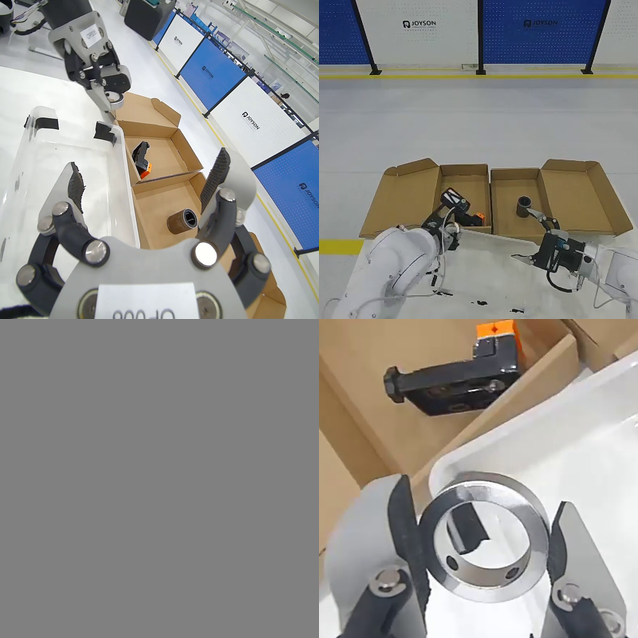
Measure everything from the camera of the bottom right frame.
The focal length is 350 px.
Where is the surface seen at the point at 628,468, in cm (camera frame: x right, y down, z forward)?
(13.1, -0.9, 30.1)

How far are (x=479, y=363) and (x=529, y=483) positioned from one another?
11.5 centimetres

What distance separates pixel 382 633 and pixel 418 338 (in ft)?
1.172

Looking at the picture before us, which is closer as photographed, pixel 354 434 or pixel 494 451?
pixel 494 451

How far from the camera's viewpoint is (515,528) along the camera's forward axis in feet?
1.069

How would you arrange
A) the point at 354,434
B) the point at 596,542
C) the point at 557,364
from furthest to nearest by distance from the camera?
the point at 354,434
the point at 596,542
the point at 557,364

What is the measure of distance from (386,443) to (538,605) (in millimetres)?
229

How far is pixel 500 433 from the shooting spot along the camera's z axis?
23.7 centimetres

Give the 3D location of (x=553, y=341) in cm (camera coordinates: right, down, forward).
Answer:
(6.5, -11.9, 30.7)

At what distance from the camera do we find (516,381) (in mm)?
292

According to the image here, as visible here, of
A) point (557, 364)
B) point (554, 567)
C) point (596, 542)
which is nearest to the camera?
point (554, 567)

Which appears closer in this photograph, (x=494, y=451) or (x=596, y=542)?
(x=494, y=451)

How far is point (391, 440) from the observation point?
37.5 cm

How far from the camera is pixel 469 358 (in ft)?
1.177

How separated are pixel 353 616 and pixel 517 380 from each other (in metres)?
0.248

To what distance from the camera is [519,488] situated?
13.1 centimetres

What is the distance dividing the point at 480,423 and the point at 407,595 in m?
0.206

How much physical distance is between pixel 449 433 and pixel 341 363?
16.2 cm

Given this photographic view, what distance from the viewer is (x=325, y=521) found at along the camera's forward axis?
1.091ft

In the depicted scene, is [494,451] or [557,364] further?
[557,364]

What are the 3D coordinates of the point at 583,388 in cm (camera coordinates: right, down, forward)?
(6.7, -5.8, 22.7)

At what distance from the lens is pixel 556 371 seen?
283mm

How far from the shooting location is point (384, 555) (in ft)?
0.287
